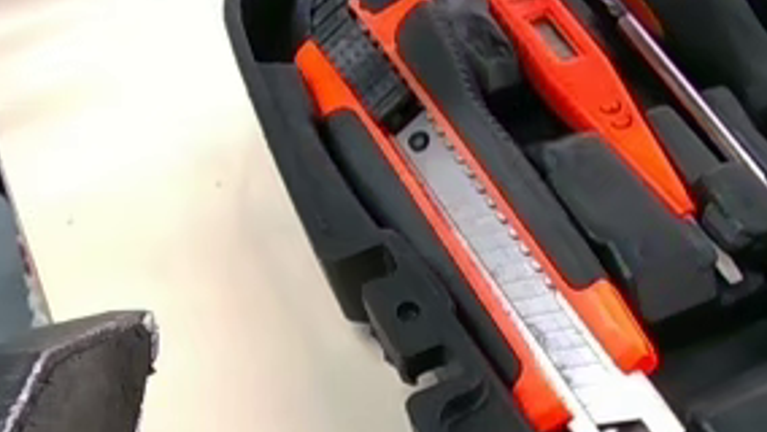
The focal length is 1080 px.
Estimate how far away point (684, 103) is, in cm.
25.6
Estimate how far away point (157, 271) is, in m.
0.249
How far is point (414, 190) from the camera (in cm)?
23.7
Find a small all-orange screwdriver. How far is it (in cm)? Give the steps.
Position in the image: (557, 60)
Opposite edges: (545, 102), (605, 57)
Size in pixels = sqrt((605 - 545)^2 + (102 - 57)^2) = 75 px
True size ≈ 1.8 cm
Distance from the camera = focal length * true size / size in pixels = 1080 * 1.8 / 75 = 25.9 cm
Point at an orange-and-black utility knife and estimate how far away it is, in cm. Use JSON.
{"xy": [495, 225], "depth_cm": 23.0}
